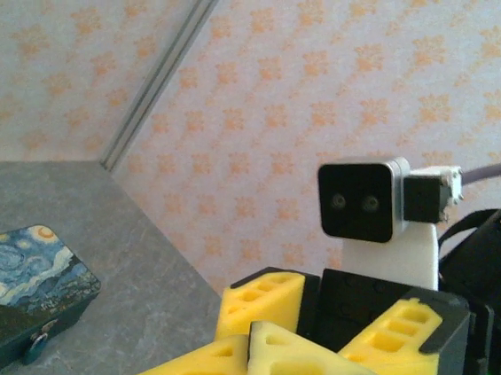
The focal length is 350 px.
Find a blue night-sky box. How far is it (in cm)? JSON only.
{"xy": [18, 287], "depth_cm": 38.8}
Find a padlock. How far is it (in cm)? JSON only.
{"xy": [38, 339], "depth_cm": 39.6}
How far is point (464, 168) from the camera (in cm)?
57.7
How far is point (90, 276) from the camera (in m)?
0.463
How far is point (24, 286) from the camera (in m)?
0.393
